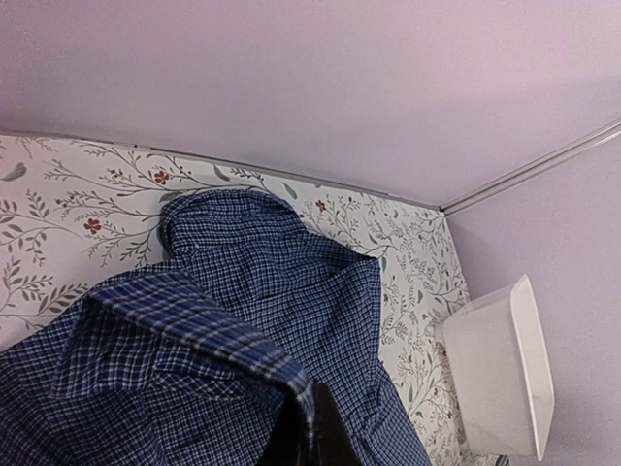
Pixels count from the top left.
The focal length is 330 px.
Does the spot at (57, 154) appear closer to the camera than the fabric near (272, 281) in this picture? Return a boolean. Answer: true
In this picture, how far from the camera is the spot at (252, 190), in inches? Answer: Roughly 14.6 in.
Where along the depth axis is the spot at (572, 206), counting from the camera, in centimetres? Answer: Approximately 63.7 cm.
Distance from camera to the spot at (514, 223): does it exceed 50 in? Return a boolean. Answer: false
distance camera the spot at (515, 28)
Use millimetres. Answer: Its depth is about 258 mm.
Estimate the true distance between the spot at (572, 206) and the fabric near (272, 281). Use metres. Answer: Roughly 0.760 m in a straight line.
